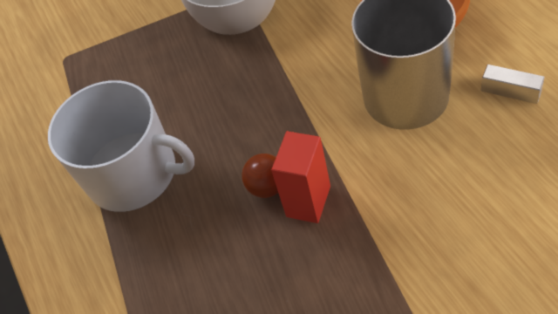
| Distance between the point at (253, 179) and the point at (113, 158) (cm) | 16.2 |
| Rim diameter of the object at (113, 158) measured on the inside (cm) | 9.2 |
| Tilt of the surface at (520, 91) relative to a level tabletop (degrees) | 89 |
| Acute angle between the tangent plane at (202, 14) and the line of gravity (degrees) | 4 |
